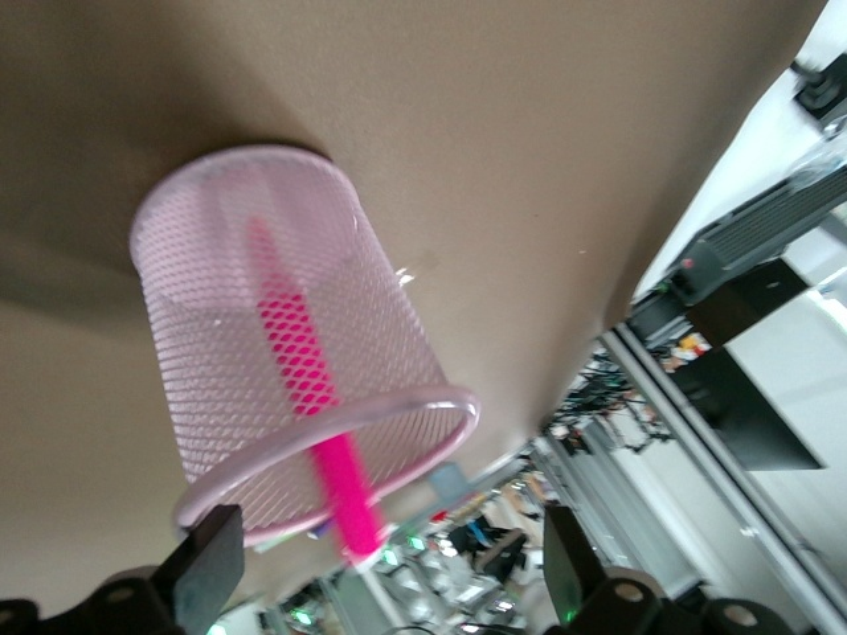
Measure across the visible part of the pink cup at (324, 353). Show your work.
True size ≈ 8.1 cm
Edges: (163, 380), (425, 337)
Size in the image = √((425 - 163)² + (380 - 337)²) = 266 px
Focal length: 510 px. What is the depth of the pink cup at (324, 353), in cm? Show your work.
Depth = focal length · true size / size in the image = 510 · 8.1 / 266 = 15.5 cm
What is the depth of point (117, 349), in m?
0.21
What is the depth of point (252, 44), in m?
0.14
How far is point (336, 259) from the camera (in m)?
0.16
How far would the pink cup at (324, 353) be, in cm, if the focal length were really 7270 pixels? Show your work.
Depth = focal length · true size / size in the image = 7270 · 8.1 / 266 = 221.4 cm
